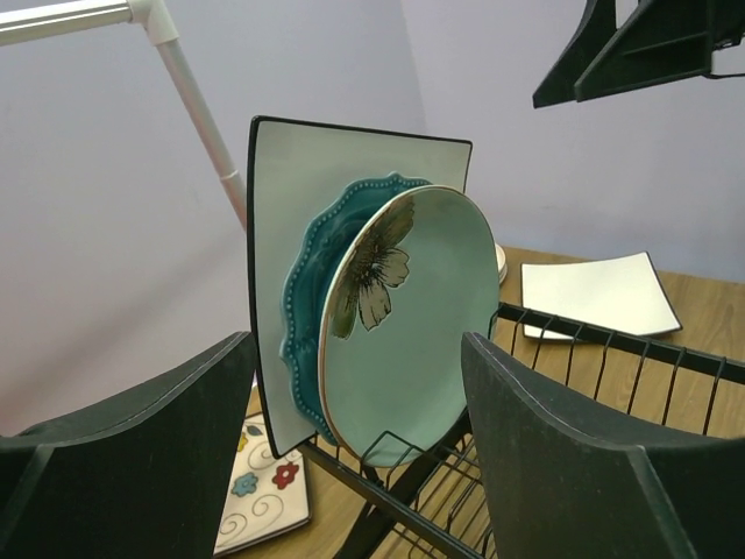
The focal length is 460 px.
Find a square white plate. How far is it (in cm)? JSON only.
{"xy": [304, 163], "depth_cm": 28.2}
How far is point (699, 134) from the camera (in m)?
0.690
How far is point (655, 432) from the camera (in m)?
0.068
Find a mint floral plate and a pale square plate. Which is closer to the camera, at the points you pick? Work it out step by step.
Mint floral plate: pixel (414, 282), depth ≈ 32.5 cm
Pale square plate: pixel (617, 294), depth ≈ 72.5 cm
Depths: 32.5 < 72.5
Closer to the camera: mint floral plate
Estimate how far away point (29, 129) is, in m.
0.508
